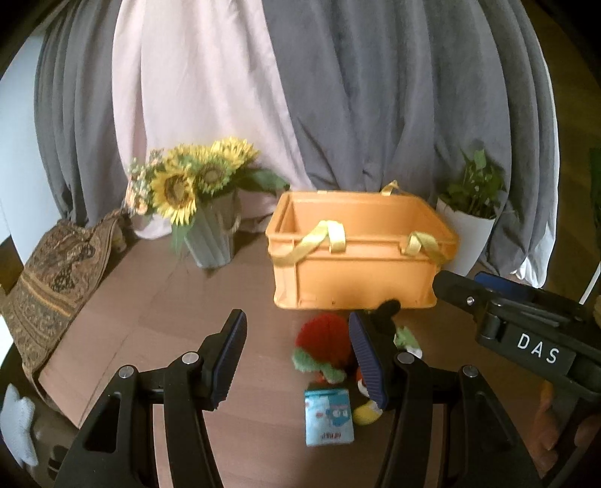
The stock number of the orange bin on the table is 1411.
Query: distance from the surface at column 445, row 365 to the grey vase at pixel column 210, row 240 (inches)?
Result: 18.6 inches
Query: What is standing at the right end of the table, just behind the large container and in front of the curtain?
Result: A potted green plant
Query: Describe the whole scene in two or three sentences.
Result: A brown table stands in front of grey and pale pink curtains, holding an orange bin with gold ribbon on it, a vase of sunflowers and a potted plant. In front of the bin are some colourful soft toys and a small light blue packet, and a patterned cloth hangs over the left side of the table. Black gripper fingers reach in from the bottom, and a black device arm marked DAS comes in from the right.
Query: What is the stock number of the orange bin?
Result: 1411
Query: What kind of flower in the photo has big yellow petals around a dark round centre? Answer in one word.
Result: Sunflower
